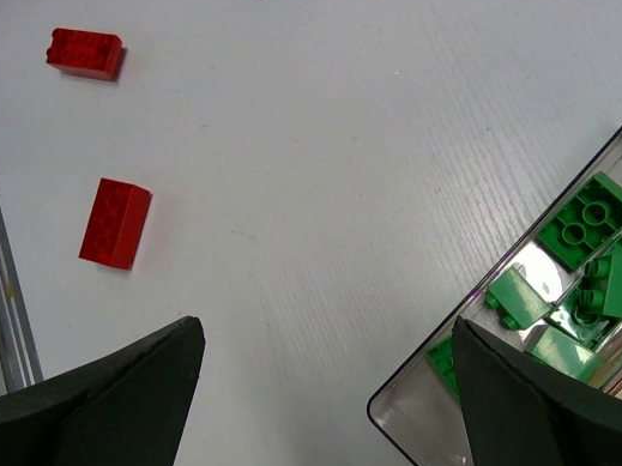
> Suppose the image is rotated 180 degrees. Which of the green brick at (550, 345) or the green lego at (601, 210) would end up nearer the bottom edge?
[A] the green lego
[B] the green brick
A
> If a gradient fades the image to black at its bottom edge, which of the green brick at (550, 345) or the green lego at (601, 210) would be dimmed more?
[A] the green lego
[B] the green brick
B
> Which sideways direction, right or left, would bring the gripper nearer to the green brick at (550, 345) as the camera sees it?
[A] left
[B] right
B
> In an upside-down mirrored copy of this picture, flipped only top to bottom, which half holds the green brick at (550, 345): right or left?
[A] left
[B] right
B
